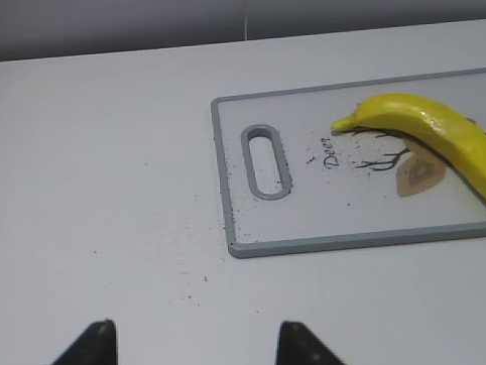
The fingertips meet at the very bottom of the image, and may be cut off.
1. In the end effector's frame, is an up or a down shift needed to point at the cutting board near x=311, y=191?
down
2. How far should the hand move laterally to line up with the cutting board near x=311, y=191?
right: 11.0cm
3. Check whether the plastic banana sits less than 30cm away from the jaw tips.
no
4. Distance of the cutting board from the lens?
46.0cm
